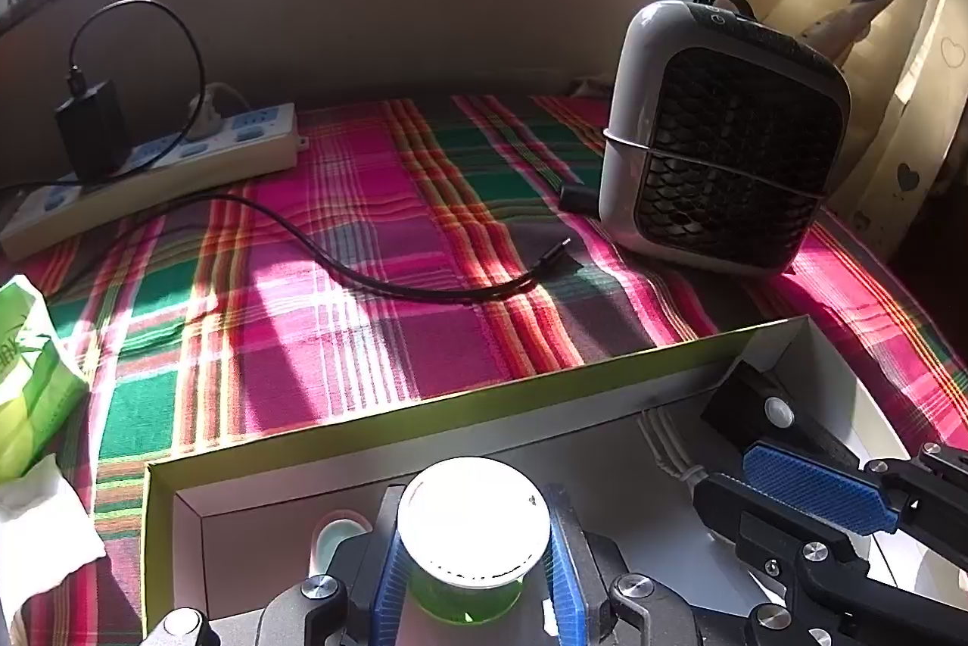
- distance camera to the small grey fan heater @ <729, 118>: 0.155 meters
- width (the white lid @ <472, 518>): 0.034 meters
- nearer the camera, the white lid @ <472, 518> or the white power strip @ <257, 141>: the white lid
